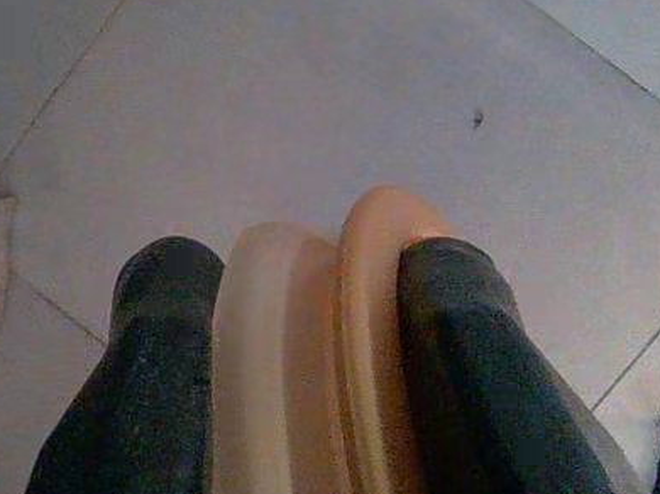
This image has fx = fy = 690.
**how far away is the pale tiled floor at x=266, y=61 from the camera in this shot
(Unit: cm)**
62.1 cm or so.

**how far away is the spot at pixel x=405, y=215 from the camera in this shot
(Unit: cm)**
10.8 cm or so.

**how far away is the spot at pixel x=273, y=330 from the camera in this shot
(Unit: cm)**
8.2 cm or so.

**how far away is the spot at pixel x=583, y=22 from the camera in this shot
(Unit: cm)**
61.1 cm or so.

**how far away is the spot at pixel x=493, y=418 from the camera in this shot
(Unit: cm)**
6.3 cm or so.

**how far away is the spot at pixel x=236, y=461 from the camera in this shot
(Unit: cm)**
7.2 cm or so.

